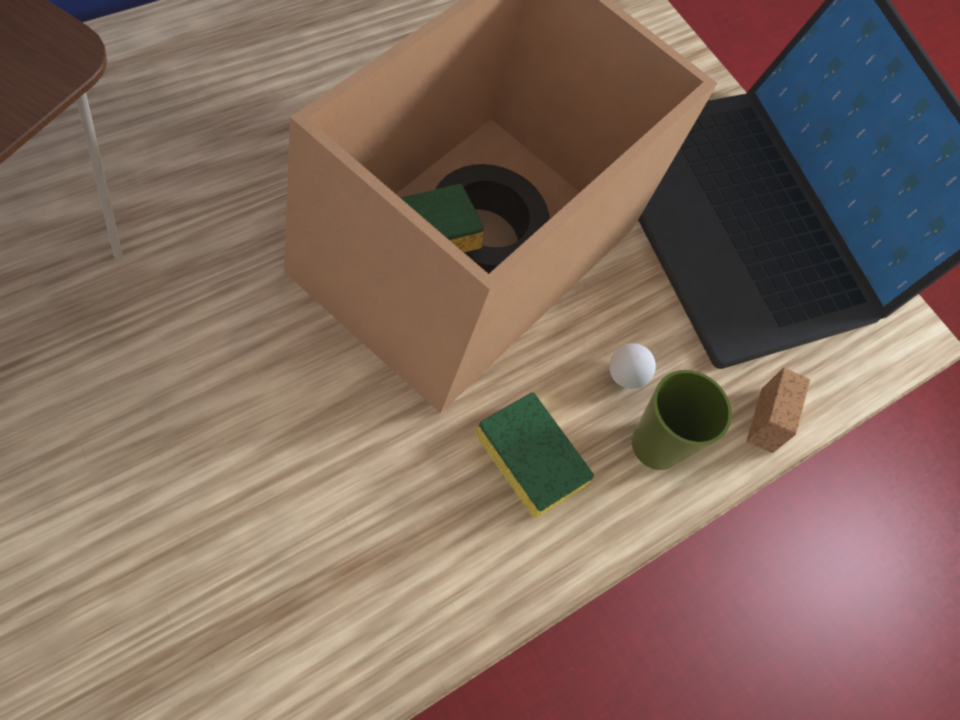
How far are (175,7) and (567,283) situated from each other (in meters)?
0.511

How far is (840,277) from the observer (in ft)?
3.416

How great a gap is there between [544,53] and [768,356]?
369 mm

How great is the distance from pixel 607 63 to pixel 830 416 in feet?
1.324

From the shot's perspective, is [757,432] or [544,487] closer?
[544,487]

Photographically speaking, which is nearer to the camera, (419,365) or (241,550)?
(241,550)

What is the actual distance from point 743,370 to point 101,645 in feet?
2.055

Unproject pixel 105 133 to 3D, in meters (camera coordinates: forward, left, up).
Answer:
(0.960, 0.361, 0.219)

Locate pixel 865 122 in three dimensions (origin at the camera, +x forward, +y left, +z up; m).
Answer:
(1.012, -0.392, 0.241)

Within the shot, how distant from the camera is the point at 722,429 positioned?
84.8 centimetres

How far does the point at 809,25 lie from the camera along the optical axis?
1.053 m

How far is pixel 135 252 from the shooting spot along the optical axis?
91.0 cm

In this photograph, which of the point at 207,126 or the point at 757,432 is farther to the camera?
the point at 207,126

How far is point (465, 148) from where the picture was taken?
40.71 inches

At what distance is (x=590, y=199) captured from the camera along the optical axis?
761 millimetres

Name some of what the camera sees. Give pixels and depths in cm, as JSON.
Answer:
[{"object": "box", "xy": [778, 410], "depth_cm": 91.0}, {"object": "cup", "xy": [685, 416], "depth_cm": 90.9}]

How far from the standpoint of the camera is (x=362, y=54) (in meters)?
1.068

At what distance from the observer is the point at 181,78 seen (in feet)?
3.305
